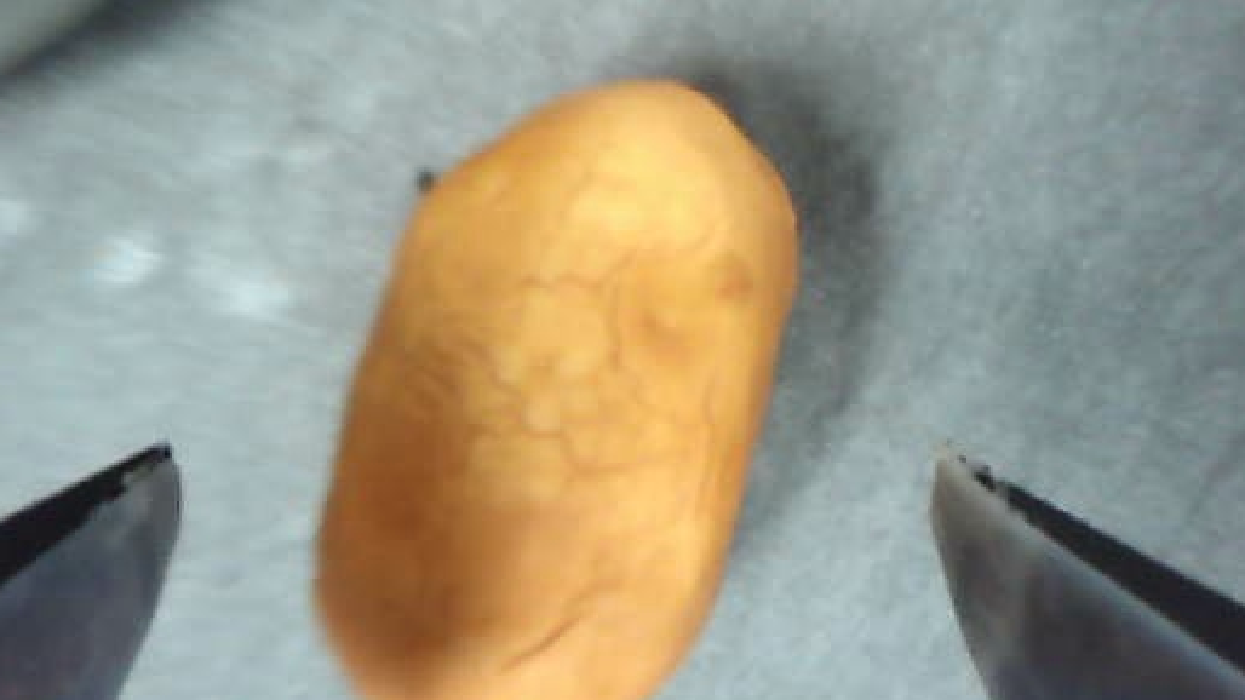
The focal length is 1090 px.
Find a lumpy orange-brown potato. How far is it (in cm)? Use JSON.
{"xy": [568, 366], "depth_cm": 12.6}
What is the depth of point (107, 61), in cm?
19.5
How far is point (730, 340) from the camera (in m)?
0.13
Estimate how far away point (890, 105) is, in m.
0.17
